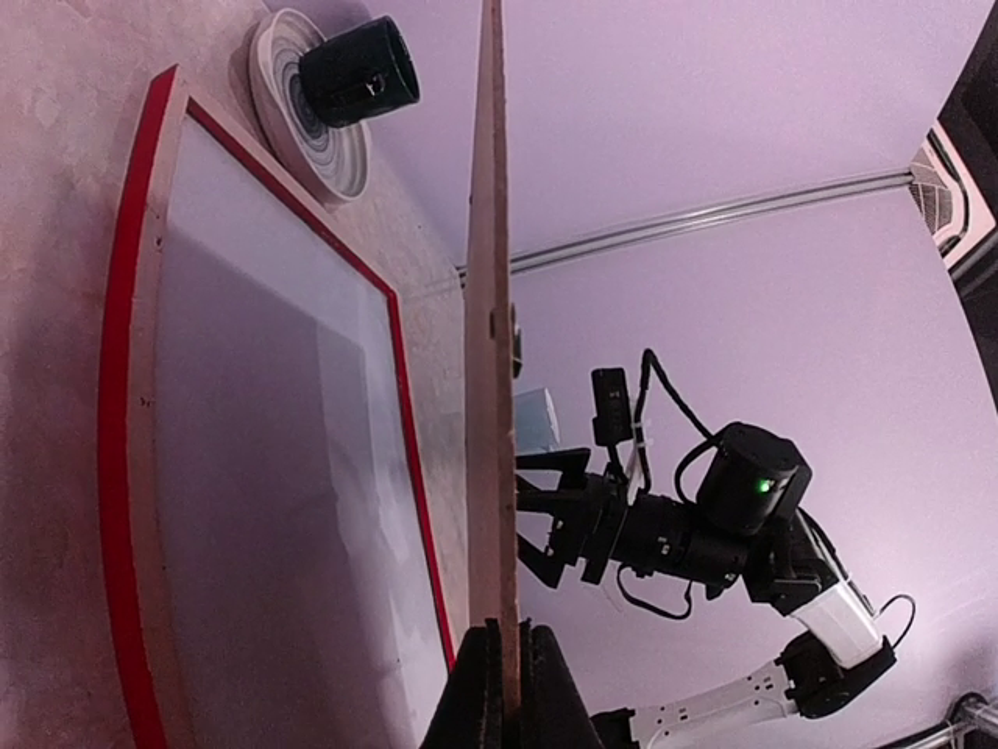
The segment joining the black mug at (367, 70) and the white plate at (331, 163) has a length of 9.3 cm.
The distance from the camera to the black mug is 39.8 cm.
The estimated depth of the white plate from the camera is 45.6 cm.
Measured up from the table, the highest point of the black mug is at 9.8 cm.
